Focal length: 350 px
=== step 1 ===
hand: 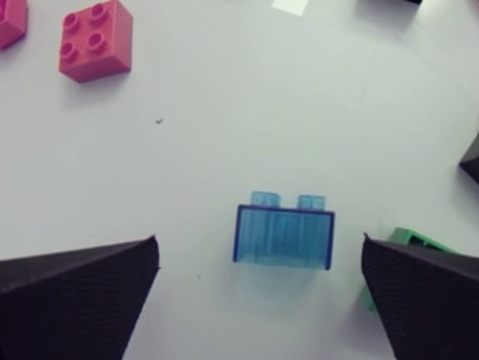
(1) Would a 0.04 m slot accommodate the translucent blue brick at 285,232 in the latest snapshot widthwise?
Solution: yes
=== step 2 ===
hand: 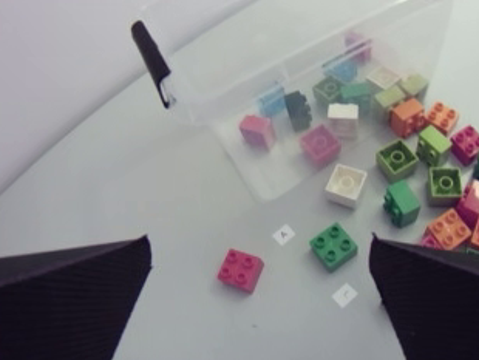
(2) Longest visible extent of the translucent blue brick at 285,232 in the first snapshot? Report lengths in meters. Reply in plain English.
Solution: It's about 0.031 m long.
